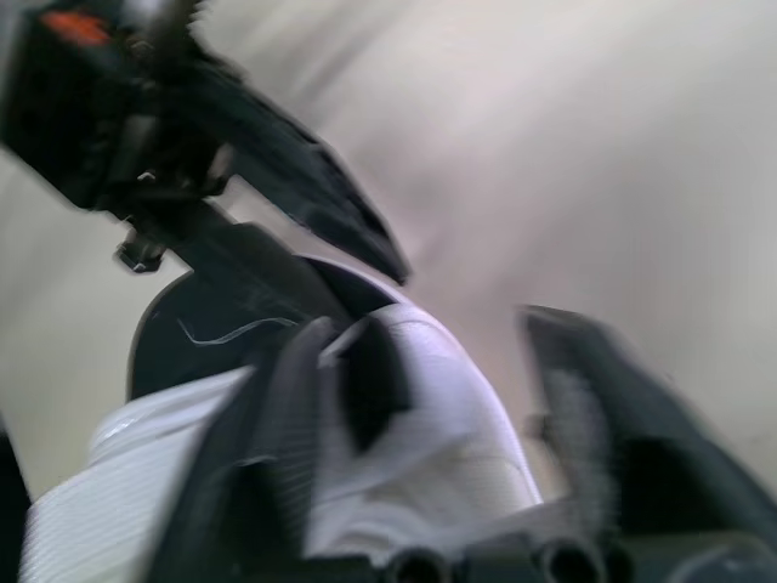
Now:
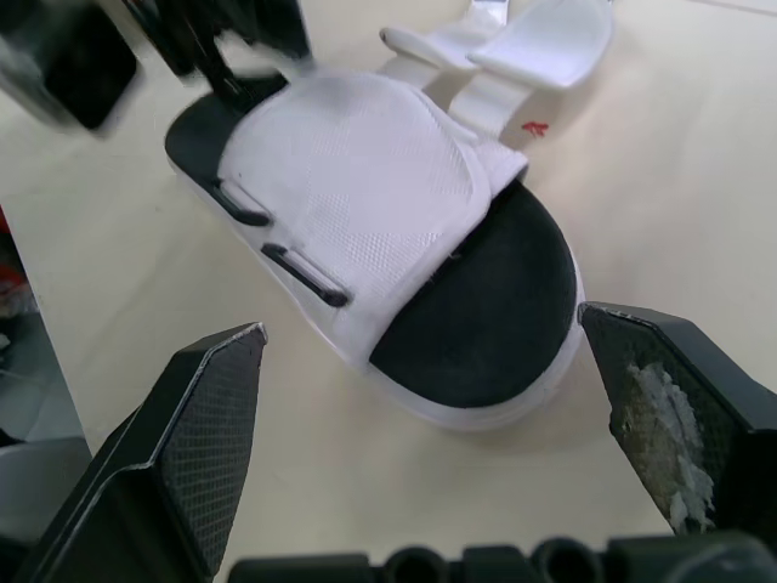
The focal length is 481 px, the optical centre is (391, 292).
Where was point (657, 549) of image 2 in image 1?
on the gripper
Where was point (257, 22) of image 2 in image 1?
moved
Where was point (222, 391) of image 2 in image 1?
on the gripper
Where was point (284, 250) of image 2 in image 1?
moved
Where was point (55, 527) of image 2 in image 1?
on the gripper
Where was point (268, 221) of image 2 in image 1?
moved
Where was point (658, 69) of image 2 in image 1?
out of view
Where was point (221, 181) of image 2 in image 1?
moved
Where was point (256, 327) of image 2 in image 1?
on the gripper
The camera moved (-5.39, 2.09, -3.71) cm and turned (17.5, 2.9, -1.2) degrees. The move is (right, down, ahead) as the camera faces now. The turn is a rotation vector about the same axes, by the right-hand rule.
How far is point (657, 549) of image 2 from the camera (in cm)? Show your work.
Match in image 1: it moves with the camera, so can't triangulate
Depth ~ 5.1 cm
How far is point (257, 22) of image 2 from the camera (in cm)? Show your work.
Match in image 1: it moved, so can't triangulate
Depth ~ 17.0 cm
